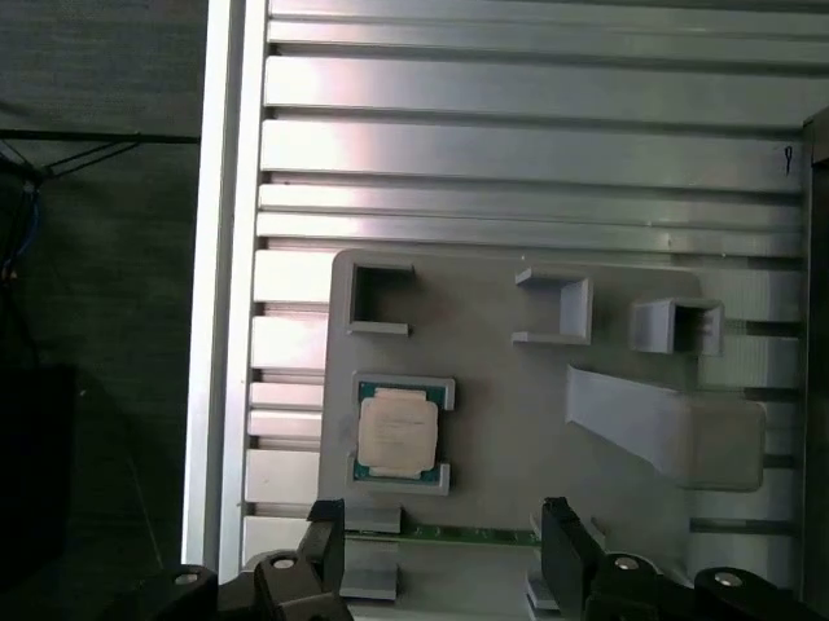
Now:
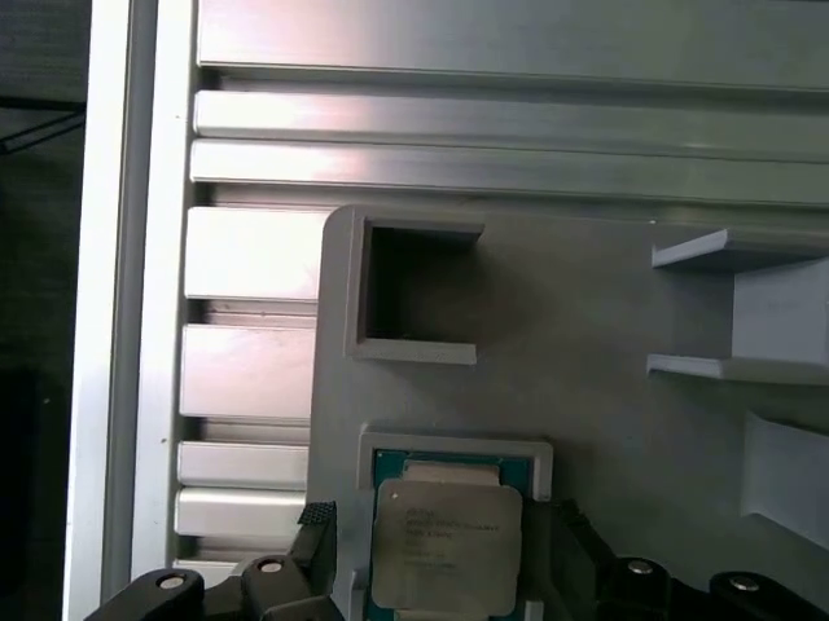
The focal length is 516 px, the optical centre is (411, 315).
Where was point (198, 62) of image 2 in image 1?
[261, 169]
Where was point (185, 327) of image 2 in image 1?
[254, 319]
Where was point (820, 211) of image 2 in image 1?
[614, 252]
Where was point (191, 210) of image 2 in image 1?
[257, 252]
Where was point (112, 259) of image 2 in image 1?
[213, 279]
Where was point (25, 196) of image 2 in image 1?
[65, 212]
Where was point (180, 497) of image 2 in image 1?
[251, 414]
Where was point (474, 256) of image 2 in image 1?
[415, 278]
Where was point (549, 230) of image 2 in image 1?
[457, 264]
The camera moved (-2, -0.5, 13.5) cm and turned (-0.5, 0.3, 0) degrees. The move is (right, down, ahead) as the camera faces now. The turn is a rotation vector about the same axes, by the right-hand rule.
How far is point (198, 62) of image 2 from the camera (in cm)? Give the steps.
Same point in image 1: (261, 169)
Lens distortion: small
Without the rotation = (261, 169) rotated by (0.5, -0.3, 0) degrees = (258, 164)
Parallax in y = 164 - 62 = 102 px
Pixels from centre = 164 - 315 = -151 px
Depth = (focal length * move down - pixels from centre * move ahead) / parallax = (516 * (-0.5) - (-151) * 13.5) / 102 = (-258 - (-2038.5)) / 102 = 1780.5 / 102 = 17.5 cm
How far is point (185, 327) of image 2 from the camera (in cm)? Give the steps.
Same point in image 1: (254, 319)
Lens distortion: small
Without the rotation = (254, 319) rotated by (0.5, -0.3, 0) degrees = (251, 314)
Parallax in x = 251 - 185 = 66 px
Pixels from centre = 251 - 411 = -160 px
Depth = (focal length * move right - pixels from centre * move ahead) / parallax = (516 * (-2) - (-160) * 13.5) / 66 = (-1032 - (-2160)) / 66 = 1128 / 66 = 17.1 cm
